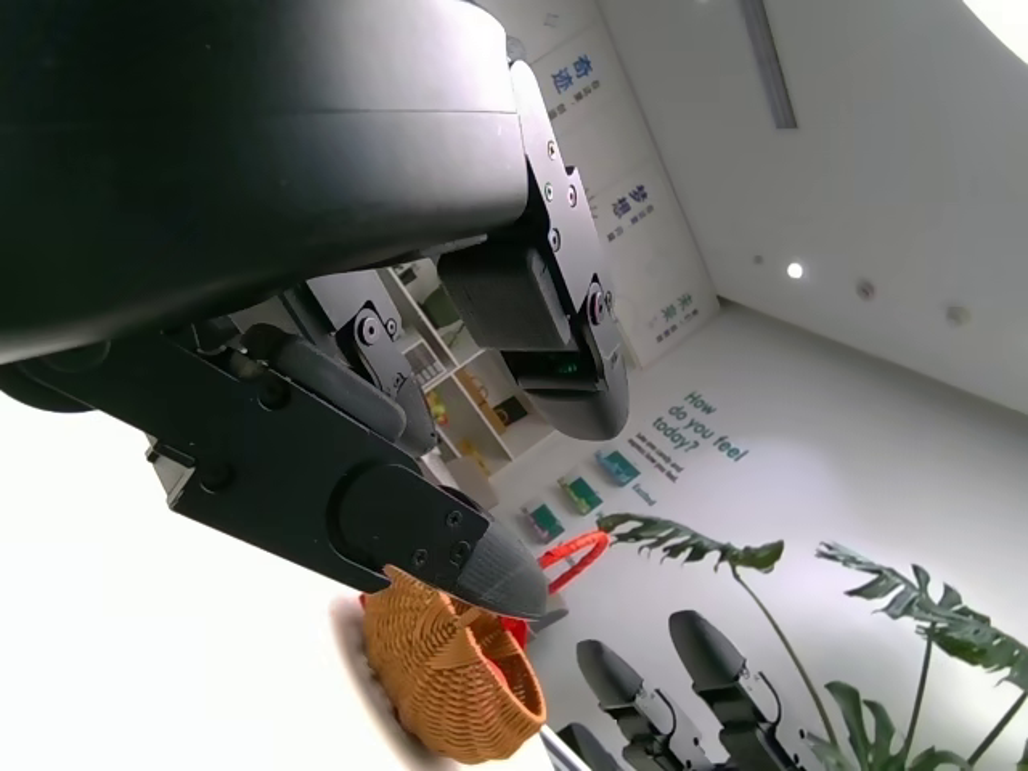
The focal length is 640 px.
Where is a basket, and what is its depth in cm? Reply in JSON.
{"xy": [452, 677], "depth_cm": 45.5}
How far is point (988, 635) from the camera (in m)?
1.810
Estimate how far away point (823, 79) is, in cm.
251.7
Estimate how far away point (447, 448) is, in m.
4.083
